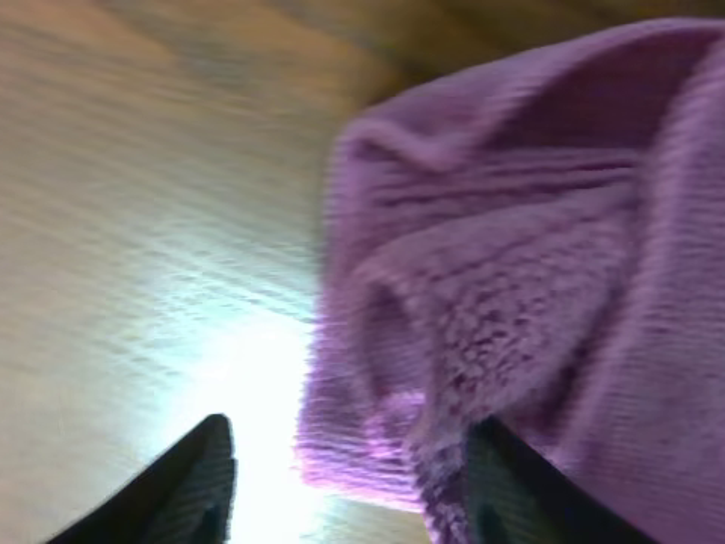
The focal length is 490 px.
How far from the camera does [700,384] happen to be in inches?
4.31

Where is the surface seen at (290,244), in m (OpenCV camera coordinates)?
(-0.019, -0.007, 0.127)

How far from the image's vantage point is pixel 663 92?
0.092 m

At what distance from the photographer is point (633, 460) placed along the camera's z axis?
0.370 ft

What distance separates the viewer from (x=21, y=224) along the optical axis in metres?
0.133

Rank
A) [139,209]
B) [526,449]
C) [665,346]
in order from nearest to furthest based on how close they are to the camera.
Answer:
[526,449], [665,346], [139,209]

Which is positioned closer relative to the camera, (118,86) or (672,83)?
(672,83)

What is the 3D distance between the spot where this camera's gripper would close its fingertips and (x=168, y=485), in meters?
0.038

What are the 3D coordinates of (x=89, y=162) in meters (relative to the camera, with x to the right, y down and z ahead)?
(-0.072, -0.029, 0.126)

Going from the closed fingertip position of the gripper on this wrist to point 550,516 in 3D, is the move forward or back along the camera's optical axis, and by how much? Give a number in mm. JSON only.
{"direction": "back", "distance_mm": 36}

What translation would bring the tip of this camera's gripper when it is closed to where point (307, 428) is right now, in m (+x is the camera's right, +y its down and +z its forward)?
(-0.009, 0.002, 0.019)

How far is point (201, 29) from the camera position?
0.375 ft

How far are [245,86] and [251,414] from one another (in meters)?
0.090

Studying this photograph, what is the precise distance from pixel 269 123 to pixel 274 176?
13mm

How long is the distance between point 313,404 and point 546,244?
0.199 feet

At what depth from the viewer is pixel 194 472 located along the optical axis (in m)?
0.070

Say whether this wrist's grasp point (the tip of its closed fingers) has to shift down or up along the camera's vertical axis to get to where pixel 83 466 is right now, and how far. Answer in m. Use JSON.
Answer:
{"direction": "down", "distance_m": 0.028}

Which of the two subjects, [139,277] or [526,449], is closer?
[526,449]

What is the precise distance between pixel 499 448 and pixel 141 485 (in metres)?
0.053

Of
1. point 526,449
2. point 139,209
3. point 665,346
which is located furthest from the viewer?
point 139,209

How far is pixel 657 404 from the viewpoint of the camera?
0.110 m

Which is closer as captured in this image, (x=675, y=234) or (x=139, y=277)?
(x=675, y=234)

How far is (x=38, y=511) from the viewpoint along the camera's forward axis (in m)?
0.161

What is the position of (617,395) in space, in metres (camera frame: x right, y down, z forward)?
(0.054, 0.026, 0.107)

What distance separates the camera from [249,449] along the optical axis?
5.73 inches

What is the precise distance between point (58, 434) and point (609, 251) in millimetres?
164
